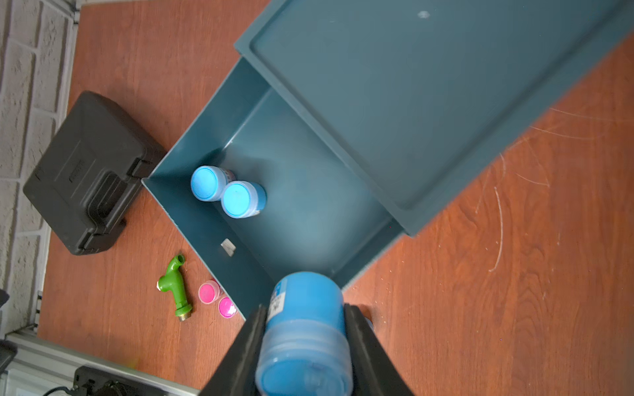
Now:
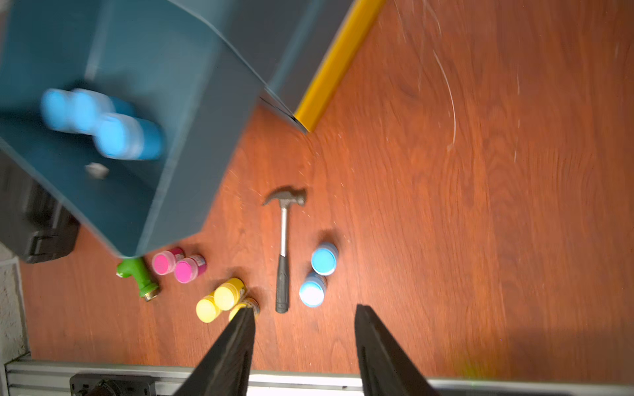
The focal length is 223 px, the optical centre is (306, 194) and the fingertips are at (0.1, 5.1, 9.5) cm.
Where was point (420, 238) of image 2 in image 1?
[448, 339]
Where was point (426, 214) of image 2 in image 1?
[458, 320]
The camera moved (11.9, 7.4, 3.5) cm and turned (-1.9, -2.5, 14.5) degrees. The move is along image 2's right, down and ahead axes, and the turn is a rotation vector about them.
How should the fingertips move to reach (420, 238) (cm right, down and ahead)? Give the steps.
Match in image 1: (448, 339)
Lens distortion: small
Without the rotation = (448, 339) rotated by (1.9, 2.5, -14.5) degrees = (491, 292)
Parallax in x = 491 - 420 = 71 px
Pixels from centre = 491 - 306 = 185 px
Depth = (focal length × move right - pixels from centre × move ahead) / parallax = (223 × 11.9 - 185 × 3.5) / 71 = (2653.7 - 647.5) / 71 = 2006.2 / 71 = 28.3 cm
Right of the camera ≈ 14.6 cm
Down from the camera ≈ 5.2 cm
Offset = (right, down, depth) - fingertips = (14.6, 5.2, 28.3) - (0.1, 5.1, 9.5) = (14.5, 0.1, 18.8) cm
If I closed now, would that point be between the fingertips? no
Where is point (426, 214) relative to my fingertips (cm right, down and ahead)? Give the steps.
Match in image 1: (458, 320)
Lens distortion: small
Without the rotation = (458, 320) rotated by (1.9, 2.5, -14.5) degrees = (497, 271)
Parallax in x = 497 - 426 = 71 px
Pixels from centre = 497 - 306 = 191 px
Depth = (focal length × move right - pixels from centre × move ahead) / parallax = (223 × 11.9 - 191 × 3.5) / 71 = (2653.7 - 668.5) / 71 = 1985.2 / 71 = 28.0 cm
Right of the camera = (x - centre x) × depth / focal length = (426 - 306) × 28.0 / 223 = 15.1 cm
Down from the camera = (y - centre y) × depth / focal length = (214 - 194) × 28.0 / 223 = 2.5 cm
Offset = (right, down, depth) - fingertips = (15.1, 2.5, 28.0) - (0.1, 5.1, 9.5) = (15.0, -2.6, 18.5) cm
If I closed now, would that point be between the fingertips? no
